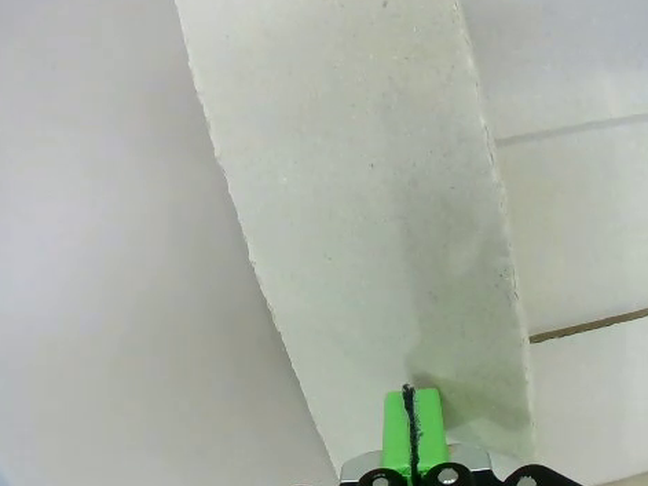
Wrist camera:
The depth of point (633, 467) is 24.0 cm.
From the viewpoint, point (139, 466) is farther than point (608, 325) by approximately 10.4 cm.
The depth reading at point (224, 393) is 27.8 cm.
